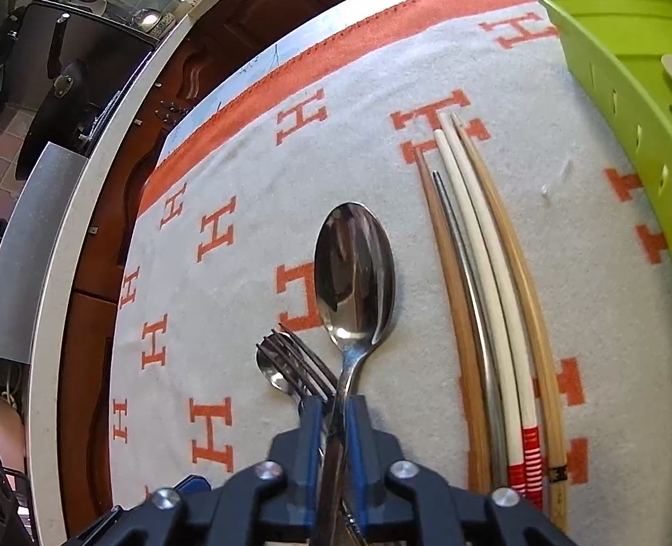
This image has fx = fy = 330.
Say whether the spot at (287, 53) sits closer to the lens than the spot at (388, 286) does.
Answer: No
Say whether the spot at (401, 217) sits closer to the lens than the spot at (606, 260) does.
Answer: No
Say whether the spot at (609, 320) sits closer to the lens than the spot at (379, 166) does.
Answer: Yes
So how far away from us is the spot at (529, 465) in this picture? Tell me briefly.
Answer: About 8.3 cm.
